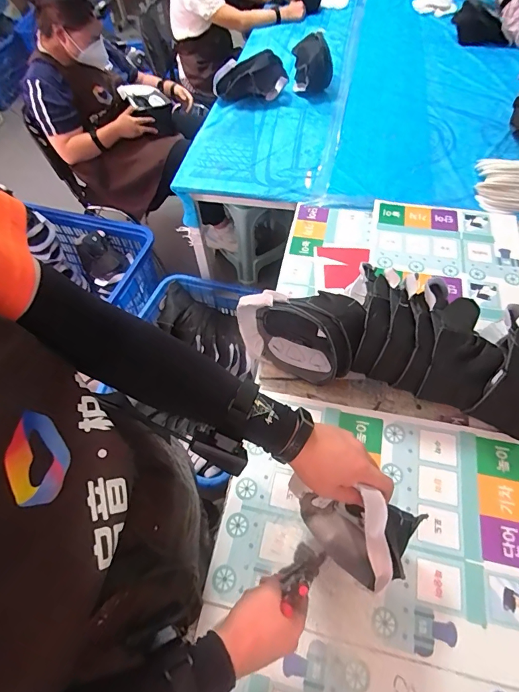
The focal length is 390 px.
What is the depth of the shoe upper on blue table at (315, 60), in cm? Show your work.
Edge pixels: (312, 32), (314, 95)
Physical size ≈ 24.0 cm
Apparent size = √((314 - 312)² + (95 - 32)²) = 63 px
Depth = focal length · physical size / apparent size = 390 · 24.0 / 63 = 148.6 cm
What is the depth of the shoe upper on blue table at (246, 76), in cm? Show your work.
Edge pixels: (215, 79), (288, 79)
Physical size ≈ 27.1 cm
Apparent size = 288 - 215 = 73 px
Depth = focal length · physical size / apparent size = 390 · 27.1 / 73 = 144.8 cm
